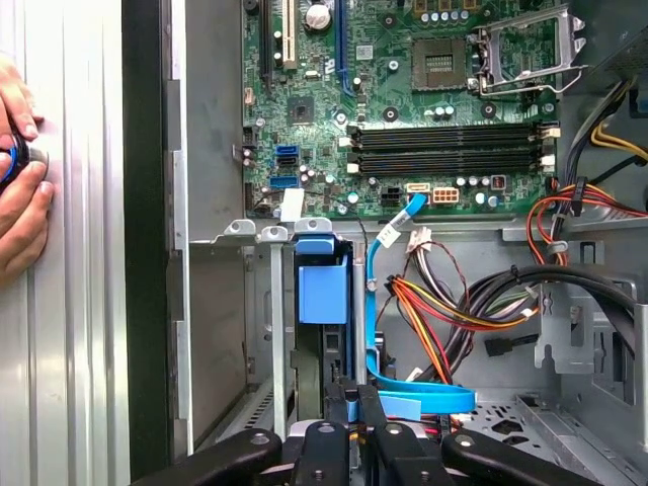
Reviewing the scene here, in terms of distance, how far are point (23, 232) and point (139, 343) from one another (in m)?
0.25

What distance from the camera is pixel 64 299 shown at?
369 mm

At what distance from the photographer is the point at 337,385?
16.1 centimetres

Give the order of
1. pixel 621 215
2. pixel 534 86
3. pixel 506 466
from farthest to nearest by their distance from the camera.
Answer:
pixel 534 86
pixel 621 215
pixel 506 466

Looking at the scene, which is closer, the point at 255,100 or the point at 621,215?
the point at 621,215

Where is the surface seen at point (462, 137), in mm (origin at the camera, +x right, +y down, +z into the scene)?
(105, -84, 302)

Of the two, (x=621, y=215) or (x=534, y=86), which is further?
(x=534, y=86)

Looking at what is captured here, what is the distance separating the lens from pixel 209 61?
269mm

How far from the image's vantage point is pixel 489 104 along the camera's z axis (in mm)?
305

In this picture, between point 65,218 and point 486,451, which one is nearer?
point 486,451

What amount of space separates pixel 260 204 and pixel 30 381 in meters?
0.28

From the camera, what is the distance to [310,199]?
32.1cm

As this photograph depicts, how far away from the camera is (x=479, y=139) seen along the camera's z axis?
301 mm

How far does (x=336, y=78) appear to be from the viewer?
0.32 metres

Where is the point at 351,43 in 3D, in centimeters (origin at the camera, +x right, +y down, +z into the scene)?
(2.2, -16.4, 31.8)

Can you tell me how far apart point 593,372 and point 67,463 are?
0.44 m

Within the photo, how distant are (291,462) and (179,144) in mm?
138

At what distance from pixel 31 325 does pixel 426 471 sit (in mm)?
412

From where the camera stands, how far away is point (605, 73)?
0.27 m

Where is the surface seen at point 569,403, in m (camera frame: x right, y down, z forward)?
(0.181, 0.115, 0.293)

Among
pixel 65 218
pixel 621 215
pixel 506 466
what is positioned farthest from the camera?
pixel 65 218

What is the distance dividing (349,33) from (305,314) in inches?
9.66

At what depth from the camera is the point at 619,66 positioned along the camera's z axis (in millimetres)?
260
